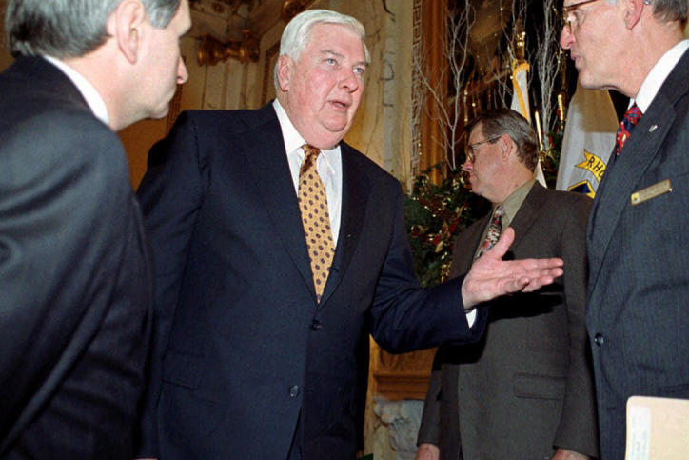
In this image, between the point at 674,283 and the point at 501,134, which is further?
the point at 501,134

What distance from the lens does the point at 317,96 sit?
210cm

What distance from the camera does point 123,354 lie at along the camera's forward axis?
3.28 ft

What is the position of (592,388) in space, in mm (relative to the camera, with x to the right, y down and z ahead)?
(804, 511, 2032)

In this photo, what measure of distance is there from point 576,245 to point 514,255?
23 centimetres

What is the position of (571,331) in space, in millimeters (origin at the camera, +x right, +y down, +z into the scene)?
(805, 360, 2215)

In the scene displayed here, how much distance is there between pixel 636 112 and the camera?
1.64 metres

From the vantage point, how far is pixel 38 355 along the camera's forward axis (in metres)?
0.85

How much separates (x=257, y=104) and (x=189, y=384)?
702 cm

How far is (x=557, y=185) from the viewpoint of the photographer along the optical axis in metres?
3.41

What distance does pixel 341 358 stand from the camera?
5.87ft

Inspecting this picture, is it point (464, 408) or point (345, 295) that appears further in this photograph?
point (464, 408)

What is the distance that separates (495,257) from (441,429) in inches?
38.8

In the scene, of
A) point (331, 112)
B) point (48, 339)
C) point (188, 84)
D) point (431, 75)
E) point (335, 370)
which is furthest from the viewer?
point (188, 84)

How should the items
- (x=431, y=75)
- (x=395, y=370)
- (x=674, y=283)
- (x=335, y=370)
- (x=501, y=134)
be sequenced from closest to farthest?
(x=674, y=283) < (x=335, y=370) < (x=501, y=134) < (x=395, y=370) < (x=431, y=75)

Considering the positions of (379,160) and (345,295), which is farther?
(379,160)

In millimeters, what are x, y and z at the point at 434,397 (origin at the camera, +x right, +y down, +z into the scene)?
(386, 716, 2703)

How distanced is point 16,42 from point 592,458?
197cm

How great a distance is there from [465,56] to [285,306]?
11.3ft

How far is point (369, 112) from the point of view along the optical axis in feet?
18.7

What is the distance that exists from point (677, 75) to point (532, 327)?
1.12 metres

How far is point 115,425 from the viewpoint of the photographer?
101 centimetres

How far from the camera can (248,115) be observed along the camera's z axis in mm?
2016
